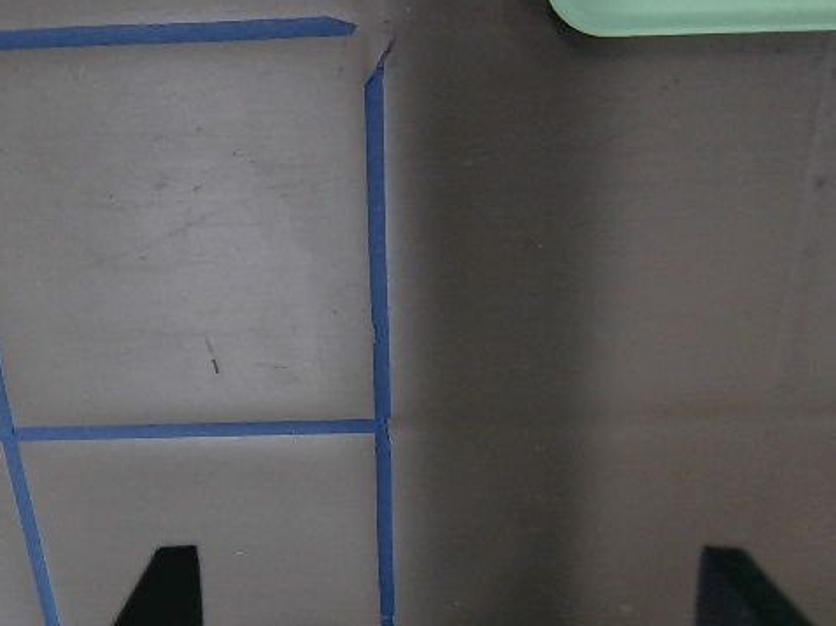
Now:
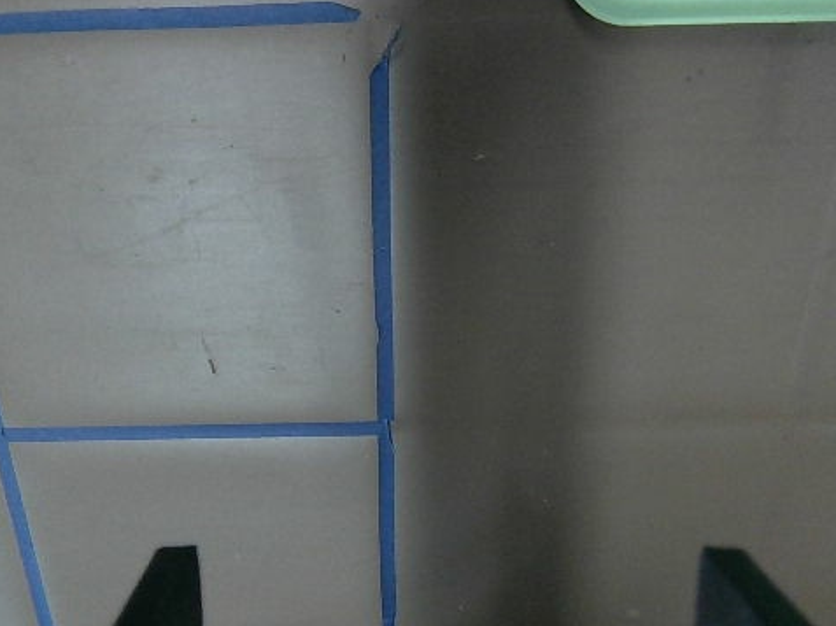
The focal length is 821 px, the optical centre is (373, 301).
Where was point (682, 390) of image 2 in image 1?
[668, 386]
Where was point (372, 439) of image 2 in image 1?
[369, 436]
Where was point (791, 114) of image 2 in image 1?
[764, 120]
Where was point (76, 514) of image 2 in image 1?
[83, 513]
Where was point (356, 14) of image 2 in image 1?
[352, 28]
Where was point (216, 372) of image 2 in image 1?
[219, 372]
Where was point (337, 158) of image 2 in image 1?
[334, 164]
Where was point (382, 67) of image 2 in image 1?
[377, 78]
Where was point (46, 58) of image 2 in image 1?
[59, 71]
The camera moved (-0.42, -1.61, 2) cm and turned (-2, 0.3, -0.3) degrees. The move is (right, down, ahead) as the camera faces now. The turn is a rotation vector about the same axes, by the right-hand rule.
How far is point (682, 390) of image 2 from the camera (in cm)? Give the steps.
Same point in image 1: (668, 386)
Lens distortion: small
Corrected for the turn = (668, 386) rotated by (2, -0.3, 0.3) degrees = (662, 359)
Parallax in y = 359 − 390 = -31 px
Pixels from centre = 359 − 301 = 58 px
Depth = (focal length × move down − pixels from centre × move ahead) / parallax = (821 × (-1.61) − 58 × 2) / (-31) = (-1321.81 − 116) / (-31) = -1437.81 / (-31) = 46.4 cm
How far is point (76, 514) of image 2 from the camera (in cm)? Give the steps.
Same point in image 1: (83, 513)
Lens distortion: small
Corrected for the turn = (83, 513) rotated by (2, -0.3, 0.3) degrees = (80, 482)
Parallax in y = 482 − 514 = -32 px
Pixels from centre = 482 − 301 = 181 px
Depth = (focal length × move down − pixels from centre × move ahead) / parallax = (821 × (-1.61) − 181 × 2) / (-32) = (-1321.81 − 362) / (-32) = -1683.81 / (-32) = 52.6 cm
